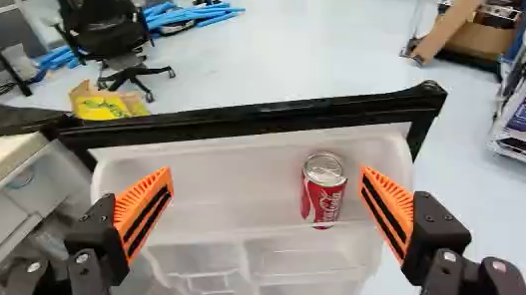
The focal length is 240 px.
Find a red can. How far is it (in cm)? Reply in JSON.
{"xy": [323, 172], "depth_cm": 28.9}
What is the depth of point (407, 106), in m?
0.27
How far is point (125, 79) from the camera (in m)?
1.90
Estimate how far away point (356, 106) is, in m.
0.27
